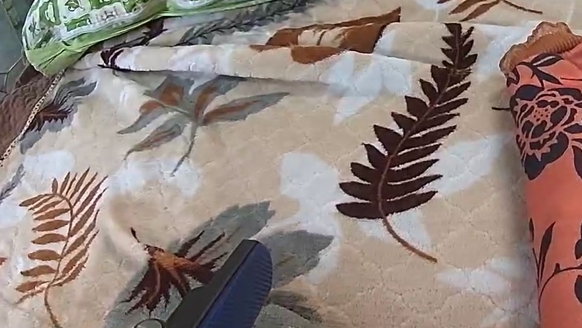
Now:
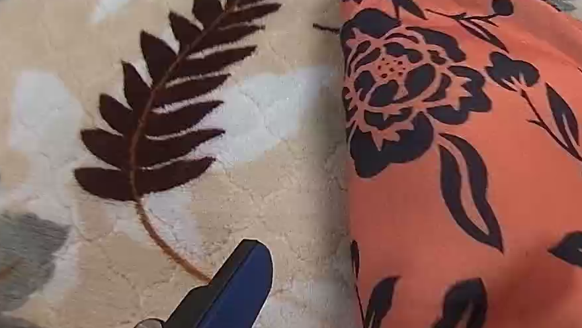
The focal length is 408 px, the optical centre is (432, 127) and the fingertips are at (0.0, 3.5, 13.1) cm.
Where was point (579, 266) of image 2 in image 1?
out of view
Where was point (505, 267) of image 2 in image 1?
out of view
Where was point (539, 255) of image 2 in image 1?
out of view
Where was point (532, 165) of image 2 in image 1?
out of view
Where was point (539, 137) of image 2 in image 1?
out of view
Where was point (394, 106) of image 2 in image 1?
[545, 134]
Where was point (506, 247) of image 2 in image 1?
out of view
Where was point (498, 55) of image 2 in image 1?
out of view
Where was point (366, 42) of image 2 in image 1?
[524, 104]
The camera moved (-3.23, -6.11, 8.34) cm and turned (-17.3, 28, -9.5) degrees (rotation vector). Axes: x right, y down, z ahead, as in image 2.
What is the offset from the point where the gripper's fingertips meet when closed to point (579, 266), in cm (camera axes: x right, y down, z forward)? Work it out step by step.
Match in image 1: out of view, so can't triangulate
Estimated depth ≈ 13.6 cm
Right of the camera ≈ 5.4 cm
Down from the camera ≈ 5.1 cm
From the fingertips = (right, down, depth) - fingertips = (5.4, 5.1, 13.6) - (0.0, 3.5, 13.1) = (5.4, 1.6, 0.5) cm
Between the fingers? no
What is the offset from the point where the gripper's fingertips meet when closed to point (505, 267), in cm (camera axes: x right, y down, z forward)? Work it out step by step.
Match in image 1: out of view, so can't triangulate
Estimated depth ≈ 12.5 cm
Right of the camera ≈ 2.3 cm
Down from the camera ≈ 4.6 cm
From the fingertips = (right, down, depth) - fingertips = (2.3, 4.6, 12.5) - (0.0, 3.5, 13.1) = (2.3, 1.1, -0.6) cm
Between the fingers? maybe
